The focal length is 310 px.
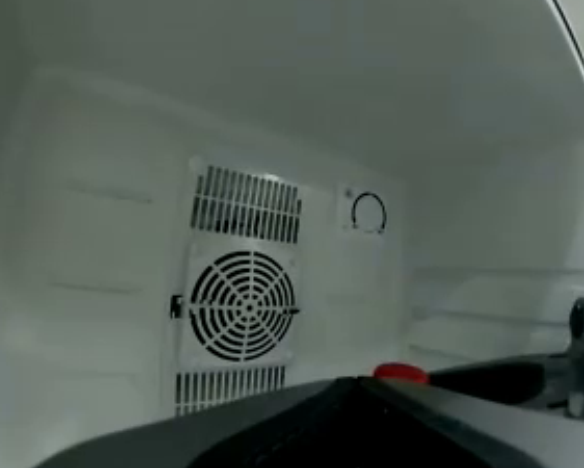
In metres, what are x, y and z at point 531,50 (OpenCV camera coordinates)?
(0.114, -0.092, 0.112)

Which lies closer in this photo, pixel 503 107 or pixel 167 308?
pixel 503 107

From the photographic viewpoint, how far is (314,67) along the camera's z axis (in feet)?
0.53

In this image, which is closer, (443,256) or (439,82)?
(439,82)

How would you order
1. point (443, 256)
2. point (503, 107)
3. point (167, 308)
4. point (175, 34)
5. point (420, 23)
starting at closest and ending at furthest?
point (420, 23) → point (175, 34) → point (503, 107) → point (167, 308) → point (443, 256)

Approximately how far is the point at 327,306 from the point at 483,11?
0.24m

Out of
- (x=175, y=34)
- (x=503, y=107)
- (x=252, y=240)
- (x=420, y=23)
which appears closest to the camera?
(x=420, y=23)

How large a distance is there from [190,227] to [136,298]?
0.06 m

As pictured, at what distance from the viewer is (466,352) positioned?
0.24 metres

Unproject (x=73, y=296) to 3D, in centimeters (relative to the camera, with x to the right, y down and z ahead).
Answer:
(-13.6, 3.8, 18.2)

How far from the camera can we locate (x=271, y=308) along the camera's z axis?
0.23 m

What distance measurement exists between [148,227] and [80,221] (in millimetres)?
43

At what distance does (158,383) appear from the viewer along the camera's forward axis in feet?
0.66

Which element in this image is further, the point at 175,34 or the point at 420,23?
the point at 175,34

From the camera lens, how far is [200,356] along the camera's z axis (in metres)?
0.21

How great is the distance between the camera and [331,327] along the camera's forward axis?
0.27 metres

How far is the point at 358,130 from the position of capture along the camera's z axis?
0.739ft

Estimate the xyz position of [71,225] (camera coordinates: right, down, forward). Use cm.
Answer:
(-13.8, -0.4, 18.3)

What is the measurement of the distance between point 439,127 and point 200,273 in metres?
0.20

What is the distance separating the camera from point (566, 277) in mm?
179

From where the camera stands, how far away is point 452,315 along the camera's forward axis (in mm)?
260

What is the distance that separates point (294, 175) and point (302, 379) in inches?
6.75

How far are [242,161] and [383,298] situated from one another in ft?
0.62
